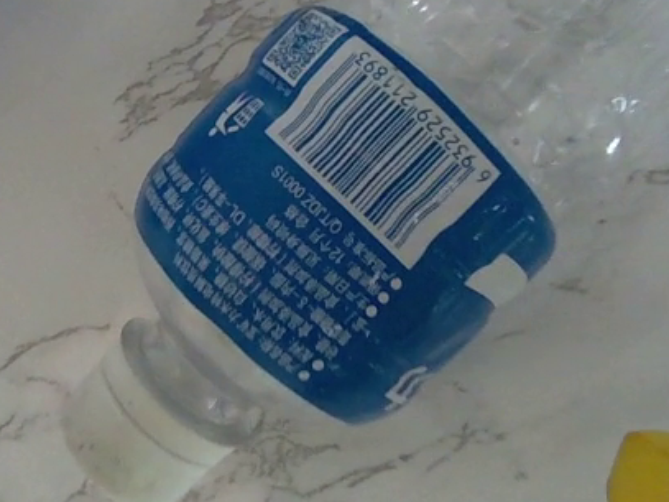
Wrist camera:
depth from camera for the spot at <452, 497>
Answer in cm. Use a full sentence. Answer: The distance from the camera to the spot at <452, 497> is 15.1 centimeters.
how far away is the blue label near <347, 232> from the camera in this shot
Answer in cm. Use a full sentence. Answer: The blue label near <347, 232> appears at a camera distance of 9.1 centimeters.
Of the spot at <369, 111> and the spot at <199, 499>, is the latter farther from the camera? (Y/N) Answer: Y
Compared to the spot at <382, 288>, how much farther from the lens is the spot at <405, 440>? Answer in cm. Use a full sentence. Answer: The spot at <405, 440> is more remote from the camera than the spot at <382, 288> by 5.9 centimeters.
What's the distance to the white cap near <140, 445> from the camera position? Answer in cm. Use a full sentence. Answer: From the lens, the white cap near <140, 445> is about 11.0 centimeters away.
